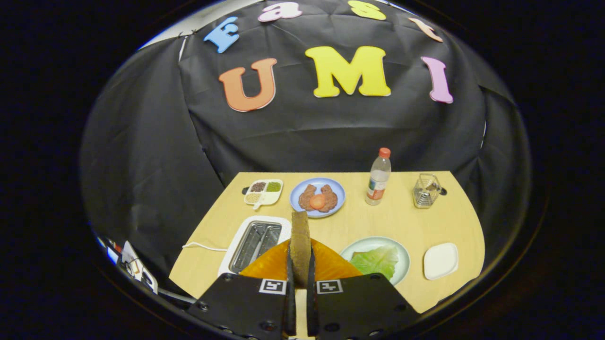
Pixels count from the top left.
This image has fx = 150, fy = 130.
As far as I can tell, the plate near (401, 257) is 28.2 centimeters from the camera.
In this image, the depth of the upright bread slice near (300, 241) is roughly 11.2 centimeters.
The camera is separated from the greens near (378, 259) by 28.6 centimeters.
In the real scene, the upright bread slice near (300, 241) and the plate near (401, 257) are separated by 36.6 centimeters, point to point.
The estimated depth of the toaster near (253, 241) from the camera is 28.2 centimeters.
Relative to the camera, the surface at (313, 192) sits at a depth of 57.7 centimeters.
